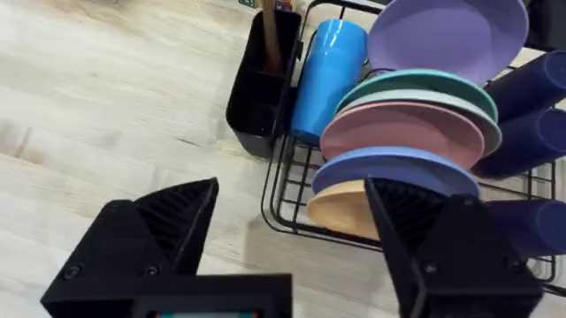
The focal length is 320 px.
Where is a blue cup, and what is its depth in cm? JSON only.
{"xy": [533, 145], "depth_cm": 35.6}
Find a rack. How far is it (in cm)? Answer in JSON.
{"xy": [295, 160], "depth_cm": 45.3}
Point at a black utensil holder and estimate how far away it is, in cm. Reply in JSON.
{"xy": [258, 110], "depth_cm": 45.1}
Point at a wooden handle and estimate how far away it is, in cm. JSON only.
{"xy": [270, 27], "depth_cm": 36.3}
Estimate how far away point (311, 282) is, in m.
0.415
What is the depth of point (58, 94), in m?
0.467
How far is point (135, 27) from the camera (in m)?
0.501
